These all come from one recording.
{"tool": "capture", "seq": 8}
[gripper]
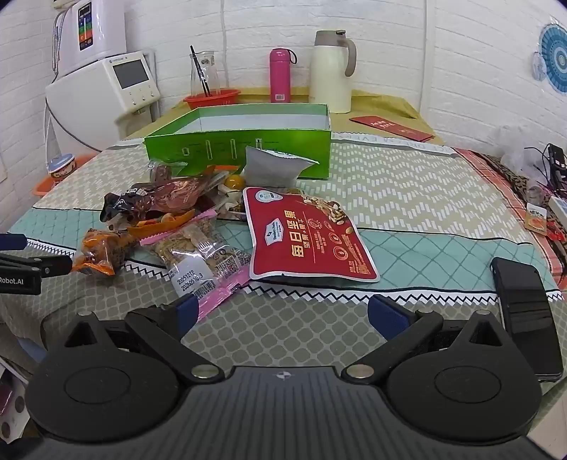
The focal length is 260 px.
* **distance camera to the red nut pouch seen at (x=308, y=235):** 0.23 m
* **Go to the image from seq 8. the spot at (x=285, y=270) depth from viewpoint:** 0.20 m
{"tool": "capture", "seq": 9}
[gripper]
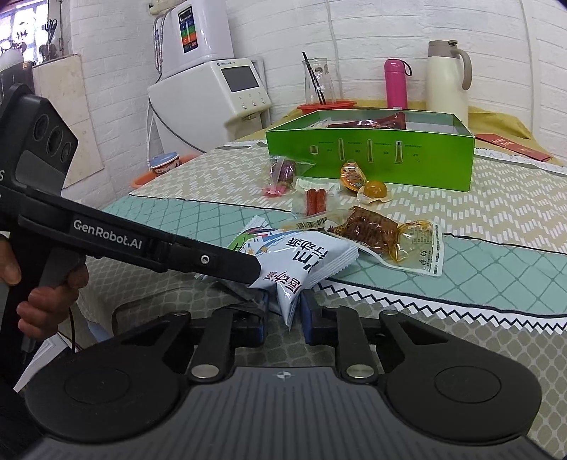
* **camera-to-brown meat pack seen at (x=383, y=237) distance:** 0.19 m
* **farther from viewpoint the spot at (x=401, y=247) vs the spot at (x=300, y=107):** the spot at (x=300, y=107)
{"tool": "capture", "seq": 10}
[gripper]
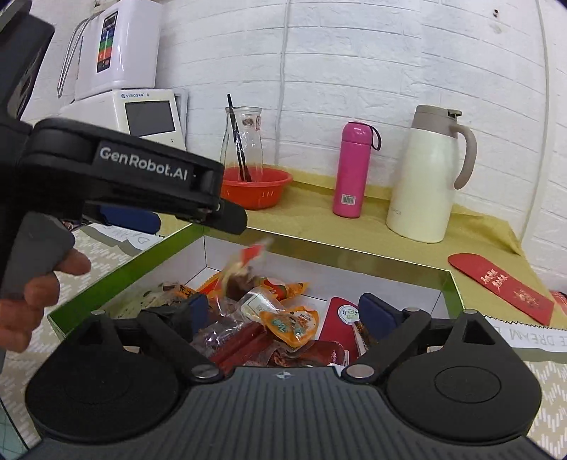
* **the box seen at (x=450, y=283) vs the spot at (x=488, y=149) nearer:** the box seen at (x=450, y=283)
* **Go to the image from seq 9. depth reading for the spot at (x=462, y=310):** 0.14 m
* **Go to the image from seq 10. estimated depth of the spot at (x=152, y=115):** 0.60 m
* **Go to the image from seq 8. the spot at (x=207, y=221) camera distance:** 0.23 m
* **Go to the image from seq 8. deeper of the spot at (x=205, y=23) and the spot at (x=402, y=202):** the spot at (x=205, y=23)
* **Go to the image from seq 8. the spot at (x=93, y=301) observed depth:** 0.19 m
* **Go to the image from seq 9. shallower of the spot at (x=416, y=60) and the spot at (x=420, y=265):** the spot at (x=420, y=265)
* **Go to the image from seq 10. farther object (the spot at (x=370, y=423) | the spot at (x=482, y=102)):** the spot at (x=482, y=102)
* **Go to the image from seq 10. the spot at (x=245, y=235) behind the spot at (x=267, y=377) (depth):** 0.23 m
